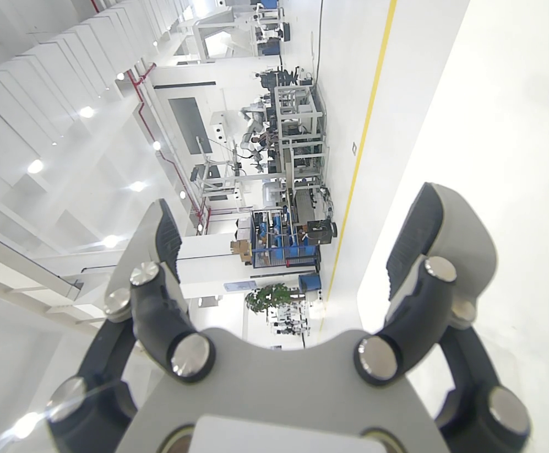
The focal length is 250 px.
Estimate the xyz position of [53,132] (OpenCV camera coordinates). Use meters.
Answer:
(-2.402, -1.046, 2.654)

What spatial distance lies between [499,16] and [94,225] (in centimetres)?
597.3

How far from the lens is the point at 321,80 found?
3745 mm

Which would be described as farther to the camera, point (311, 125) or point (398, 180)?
point (311, 125)

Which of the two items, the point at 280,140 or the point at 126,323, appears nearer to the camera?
the point at 126,323

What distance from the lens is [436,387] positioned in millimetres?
434

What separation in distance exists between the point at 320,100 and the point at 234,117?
10.324 ft

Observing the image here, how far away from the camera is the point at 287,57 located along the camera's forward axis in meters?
5.813

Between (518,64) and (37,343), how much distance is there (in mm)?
6279

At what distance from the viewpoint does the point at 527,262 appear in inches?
9.11

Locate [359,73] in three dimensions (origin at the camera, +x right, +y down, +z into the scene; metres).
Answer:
(0.879, -1.567, 2.210)

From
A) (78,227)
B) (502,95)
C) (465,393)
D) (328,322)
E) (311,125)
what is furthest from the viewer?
(328,322)

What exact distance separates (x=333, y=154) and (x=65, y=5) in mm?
4028

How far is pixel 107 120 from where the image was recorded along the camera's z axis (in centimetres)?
439.9

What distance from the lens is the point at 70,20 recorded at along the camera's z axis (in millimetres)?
2889

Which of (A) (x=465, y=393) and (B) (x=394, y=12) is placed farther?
(B) (x=394, y=12)

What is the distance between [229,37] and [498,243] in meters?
7.134

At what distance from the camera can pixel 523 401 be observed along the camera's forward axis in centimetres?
26.7

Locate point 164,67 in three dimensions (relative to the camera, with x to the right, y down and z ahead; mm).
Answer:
(-2720, -3960, 5583)

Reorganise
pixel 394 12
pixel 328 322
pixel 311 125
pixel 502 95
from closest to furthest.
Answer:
pixel 502 95, pixel 394 12, pixel 311 125, pixel 328 322

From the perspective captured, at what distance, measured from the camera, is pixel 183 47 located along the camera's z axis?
570.9cm

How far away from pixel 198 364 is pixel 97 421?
0.028m

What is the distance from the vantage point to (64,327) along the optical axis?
4.992m
